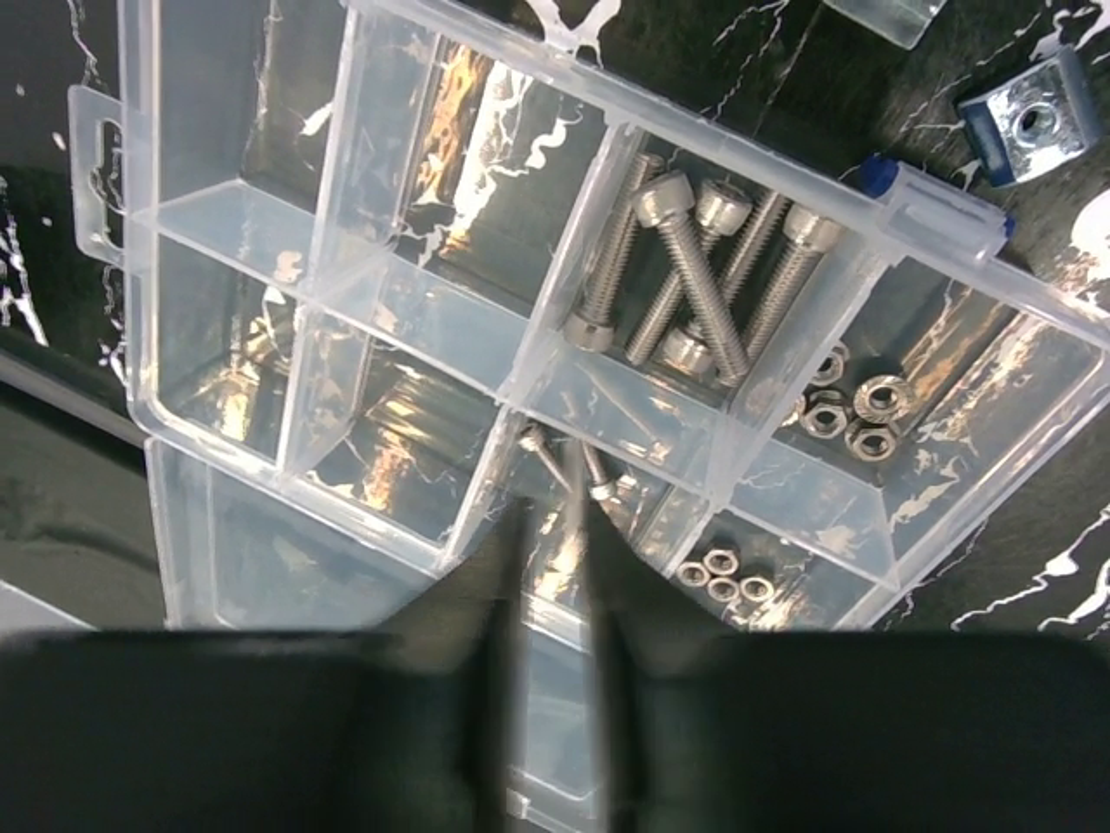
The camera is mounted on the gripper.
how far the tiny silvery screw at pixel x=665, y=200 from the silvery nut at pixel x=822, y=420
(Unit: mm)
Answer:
72 millimeters
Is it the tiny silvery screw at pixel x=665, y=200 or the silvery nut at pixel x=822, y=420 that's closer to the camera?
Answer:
the tiny silvery screw
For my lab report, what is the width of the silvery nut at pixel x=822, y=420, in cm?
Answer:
1.1 centimeters
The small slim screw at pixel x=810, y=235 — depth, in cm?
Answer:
14.2 centimeters
